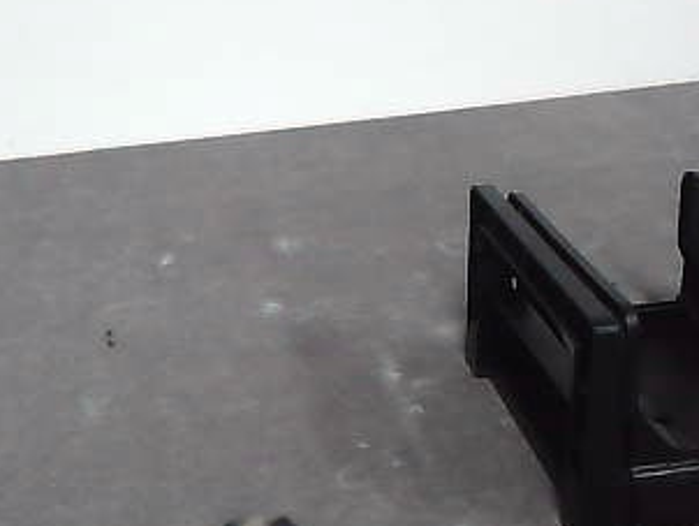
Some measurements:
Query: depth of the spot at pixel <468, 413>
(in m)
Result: 0.404 meters.
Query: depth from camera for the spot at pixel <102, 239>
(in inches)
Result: 22.6 inches.
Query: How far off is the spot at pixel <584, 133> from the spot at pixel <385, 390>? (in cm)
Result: 33.3 centimeters.
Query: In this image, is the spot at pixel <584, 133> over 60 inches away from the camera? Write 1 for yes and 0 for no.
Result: 0
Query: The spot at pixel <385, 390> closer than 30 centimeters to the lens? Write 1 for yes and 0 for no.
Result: 0
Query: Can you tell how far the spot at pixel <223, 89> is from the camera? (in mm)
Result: 723 millimeters.
